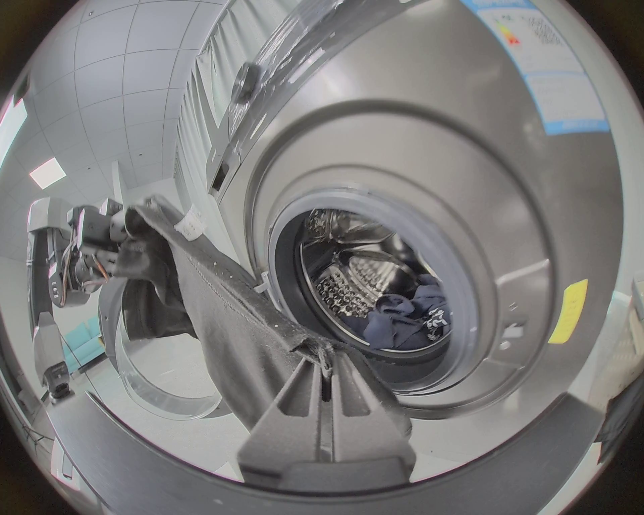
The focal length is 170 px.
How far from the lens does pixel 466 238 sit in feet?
0.35

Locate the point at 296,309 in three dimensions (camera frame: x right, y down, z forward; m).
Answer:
(-0.055, 0.111, 0.351)

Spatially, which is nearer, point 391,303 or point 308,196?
point 308,196

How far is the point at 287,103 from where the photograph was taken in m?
0.14

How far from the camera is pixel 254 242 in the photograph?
0.34 meters

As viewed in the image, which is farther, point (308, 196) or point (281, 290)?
point (281, 290)

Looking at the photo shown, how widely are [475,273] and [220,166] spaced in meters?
0.40

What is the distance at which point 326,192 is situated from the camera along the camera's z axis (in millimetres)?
169

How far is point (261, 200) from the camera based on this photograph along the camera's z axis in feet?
0.86

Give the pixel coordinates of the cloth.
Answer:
(228,307)

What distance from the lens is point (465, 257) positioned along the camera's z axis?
11.1 cm

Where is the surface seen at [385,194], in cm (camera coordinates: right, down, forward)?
(5.2, -5.2, 13.6)

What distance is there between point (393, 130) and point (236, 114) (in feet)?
0.77

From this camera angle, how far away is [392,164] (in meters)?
0.12

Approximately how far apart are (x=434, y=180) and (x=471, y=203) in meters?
0.03

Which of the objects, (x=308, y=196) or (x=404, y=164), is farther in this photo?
(x=308, y=196)

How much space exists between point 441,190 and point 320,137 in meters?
0.12

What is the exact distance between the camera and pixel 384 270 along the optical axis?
50.6cm
